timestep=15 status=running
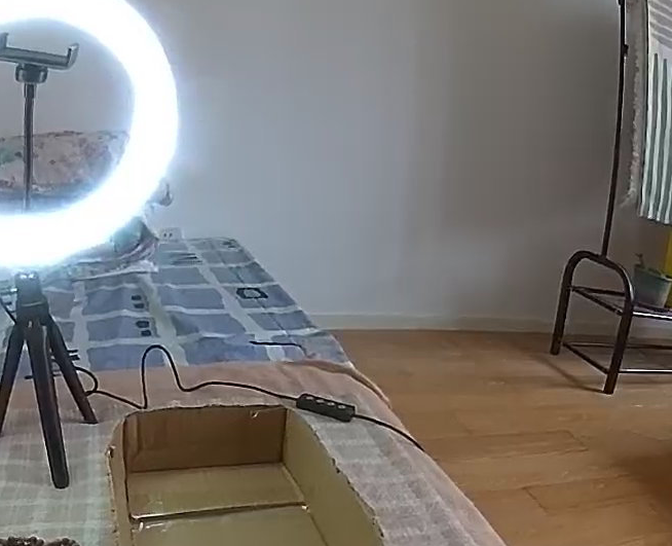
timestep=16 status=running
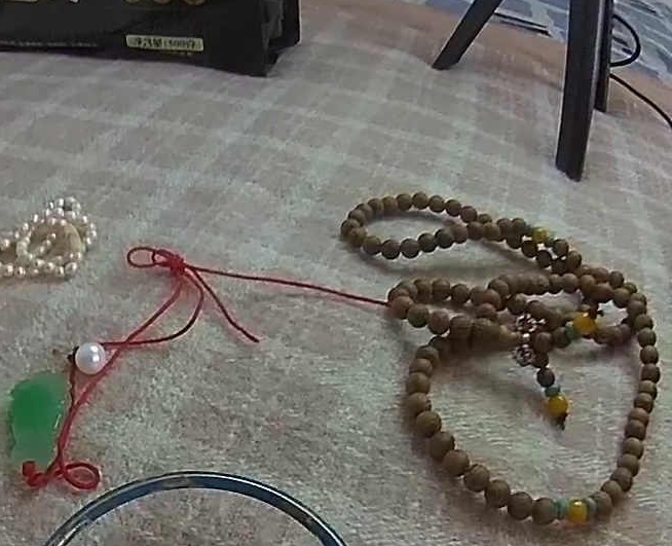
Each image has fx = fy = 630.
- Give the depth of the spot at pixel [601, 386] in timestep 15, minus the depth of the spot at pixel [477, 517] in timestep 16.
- 1.75 meters
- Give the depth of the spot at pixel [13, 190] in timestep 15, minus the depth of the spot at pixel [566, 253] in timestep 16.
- 0.97 meters
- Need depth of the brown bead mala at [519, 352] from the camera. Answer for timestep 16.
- roughly 0.18 meters
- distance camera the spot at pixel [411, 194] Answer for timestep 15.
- roughly 2.08 meters
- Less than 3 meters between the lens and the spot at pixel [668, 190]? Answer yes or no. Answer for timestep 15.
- yes
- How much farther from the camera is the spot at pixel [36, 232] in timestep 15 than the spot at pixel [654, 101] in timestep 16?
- 0.07 meters
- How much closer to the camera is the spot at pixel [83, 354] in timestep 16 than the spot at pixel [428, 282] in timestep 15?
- 2.02 meters
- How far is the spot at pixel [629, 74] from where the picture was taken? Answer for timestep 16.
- roughly 0.50 meters
